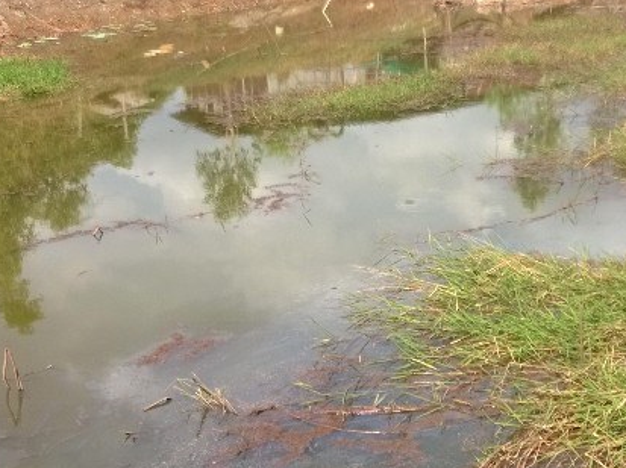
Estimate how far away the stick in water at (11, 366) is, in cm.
530.5
